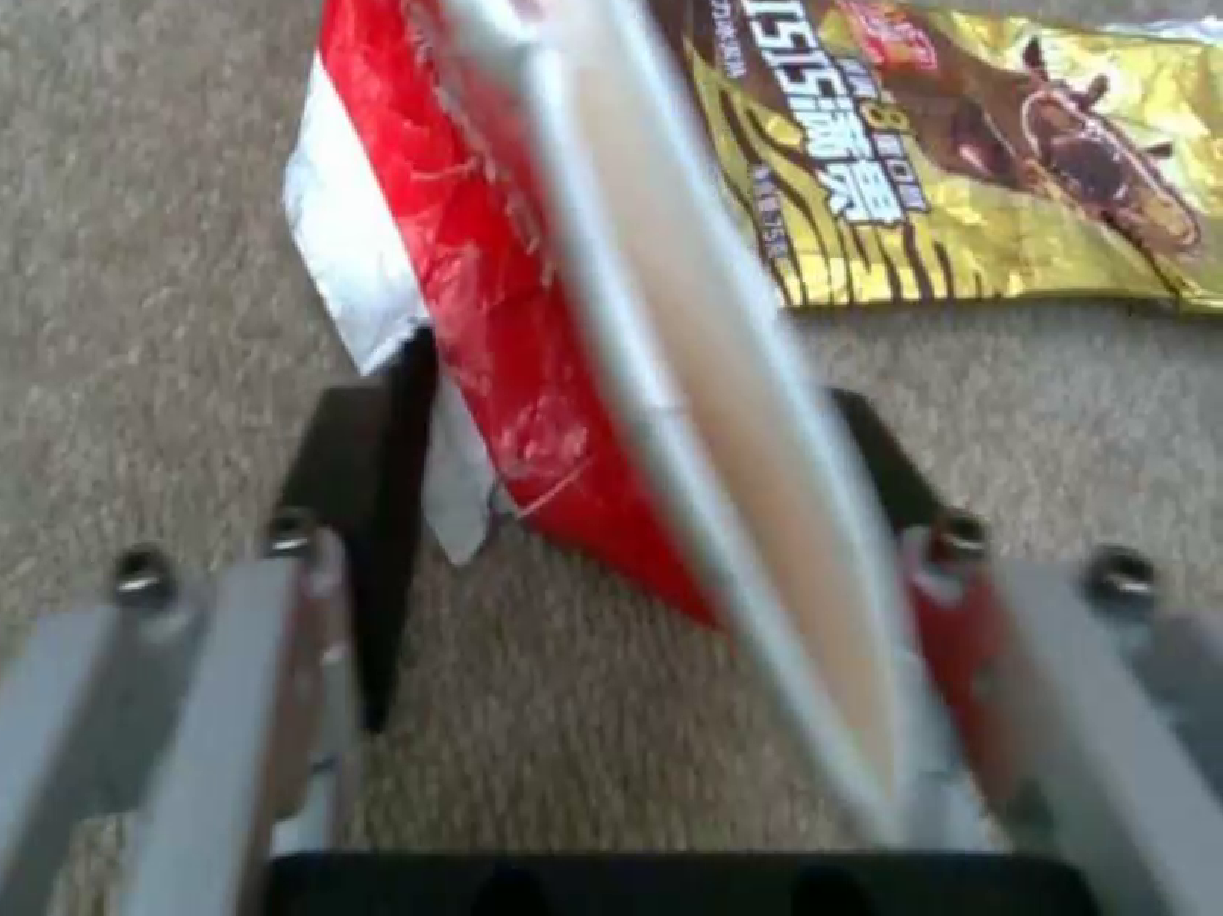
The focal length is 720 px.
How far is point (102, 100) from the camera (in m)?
0.142
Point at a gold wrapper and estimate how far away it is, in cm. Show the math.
Pixel: (912, 154)
Edge pixels: (935, 299), (939, 11)
Size in the image = sqrt((939 - 935)**2 + (299 - 11)**2) = 288 px
Real size ~ 7.3 cm
Depth = focal length * real size / size in the image = 720 * 7.3 / 288 = 18.2 cm
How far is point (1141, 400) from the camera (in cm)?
17.3
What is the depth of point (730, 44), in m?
0.183
